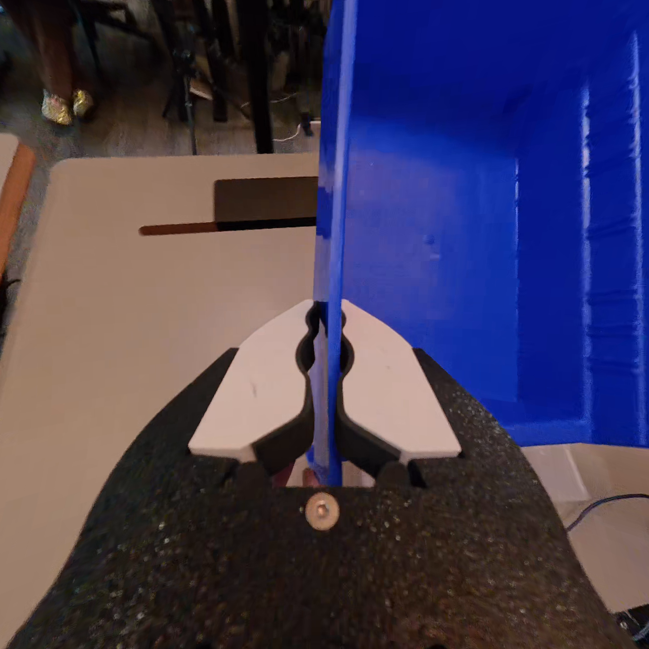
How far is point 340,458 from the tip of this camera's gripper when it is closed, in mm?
73

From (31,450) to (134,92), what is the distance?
6.828 ft

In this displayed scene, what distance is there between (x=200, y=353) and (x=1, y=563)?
0.286 metres

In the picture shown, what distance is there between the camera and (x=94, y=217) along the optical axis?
44.8 cm

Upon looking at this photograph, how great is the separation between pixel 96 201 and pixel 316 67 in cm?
192.2

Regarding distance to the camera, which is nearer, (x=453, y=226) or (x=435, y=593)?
(x=435, y=593)

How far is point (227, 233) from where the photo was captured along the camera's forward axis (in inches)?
18.07

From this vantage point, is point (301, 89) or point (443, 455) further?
point (301, 89)

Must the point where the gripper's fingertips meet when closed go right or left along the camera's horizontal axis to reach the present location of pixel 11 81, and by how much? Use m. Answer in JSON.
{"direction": "left", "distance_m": 1.752}

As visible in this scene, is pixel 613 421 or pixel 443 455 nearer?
pixel 443 455

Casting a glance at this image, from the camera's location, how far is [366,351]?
92mm

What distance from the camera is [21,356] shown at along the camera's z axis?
36.3 cm

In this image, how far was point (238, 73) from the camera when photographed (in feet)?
5.438

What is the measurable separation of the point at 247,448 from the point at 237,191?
0.526m

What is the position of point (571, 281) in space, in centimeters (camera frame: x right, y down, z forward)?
(18.6, -3.2, 20.5)

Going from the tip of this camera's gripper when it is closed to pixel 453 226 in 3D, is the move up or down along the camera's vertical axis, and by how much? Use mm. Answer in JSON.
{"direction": "up", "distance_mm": 69}

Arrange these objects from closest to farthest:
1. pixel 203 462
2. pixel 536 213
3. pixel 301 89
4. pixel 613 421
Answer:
pixel 203 462 → pixel 613 421 → pixel 536 213 → pixel 301 89

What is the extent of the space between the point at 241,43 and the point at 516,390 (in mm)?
773

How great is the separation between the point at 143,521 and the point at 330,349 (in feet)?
0.228

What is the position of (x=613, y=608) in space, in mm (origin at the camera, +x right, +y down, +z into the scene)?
(337, 331, 318)

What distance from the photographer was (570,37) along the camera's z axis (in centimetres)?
18.7

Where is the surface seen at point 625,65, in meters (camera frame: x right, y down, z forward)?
(0.199, -0.171, 0.180)

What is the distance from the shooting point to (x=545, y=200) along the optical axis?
8.66 inches

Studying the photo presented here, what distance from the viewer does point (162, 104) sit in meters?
1.557

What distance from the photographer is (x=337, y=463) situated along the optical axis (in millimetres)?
106

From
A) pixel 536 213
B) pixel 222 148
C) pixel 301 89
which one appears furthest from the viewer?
pixel 301 89

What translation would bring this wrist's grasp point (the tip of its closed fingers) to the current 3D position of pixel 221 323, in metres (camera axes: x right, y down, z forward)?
(-0.152, 0.010, 0.260)
